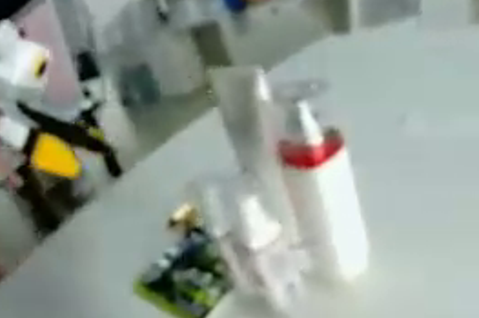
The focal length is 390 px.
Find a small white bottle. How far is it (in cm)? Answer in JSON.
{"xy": [312, 148], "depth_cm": 25.0}
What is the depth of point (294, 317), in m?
0.30
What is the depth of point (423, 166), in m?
0.41
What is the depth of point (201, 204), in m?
0.27
